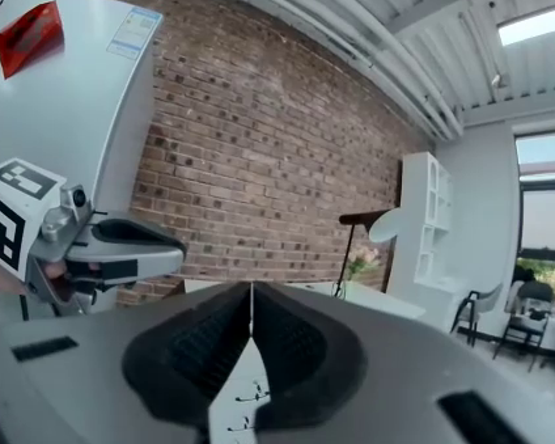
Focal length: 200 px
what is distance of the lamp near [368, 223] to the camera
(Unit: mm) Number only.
662
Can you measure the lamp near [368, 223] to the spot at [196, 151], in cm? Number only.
81.1
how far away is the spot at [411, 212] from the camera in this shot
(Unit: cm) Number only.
168.6
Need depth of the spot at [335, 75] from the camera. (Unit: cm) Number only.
128.2
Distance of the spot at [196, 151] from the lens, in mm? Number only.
861
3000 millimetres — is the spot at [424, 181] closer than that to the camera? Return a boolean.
True
